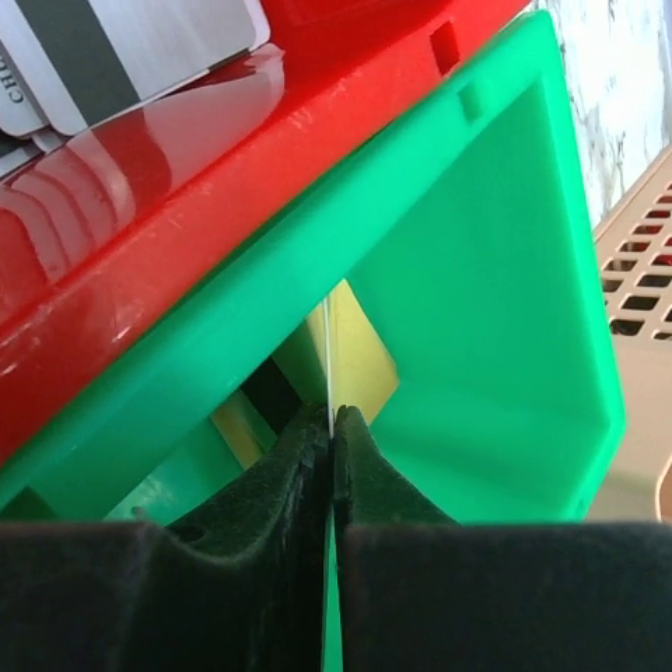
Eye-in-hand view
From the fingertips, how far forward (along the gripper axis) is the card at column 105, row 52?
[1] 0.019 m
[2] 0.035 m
2
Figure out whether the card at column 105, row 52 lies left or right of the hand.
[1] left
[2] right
1
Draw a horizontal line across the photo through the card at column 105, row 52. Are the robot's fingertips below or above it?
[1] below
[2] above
1
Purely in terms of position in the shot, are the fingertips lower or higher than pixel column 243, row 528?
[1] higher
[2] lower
1
